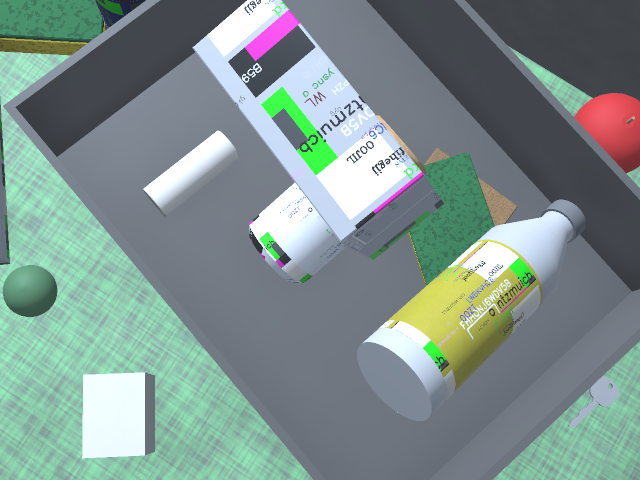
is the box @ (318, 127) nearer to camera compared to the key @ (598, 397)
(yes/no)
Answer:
Yes.
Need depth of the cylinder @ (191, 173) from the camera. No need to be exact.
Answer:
67 centimetres.
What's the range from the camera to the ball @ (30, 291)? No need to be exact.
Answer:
64 centimetres.
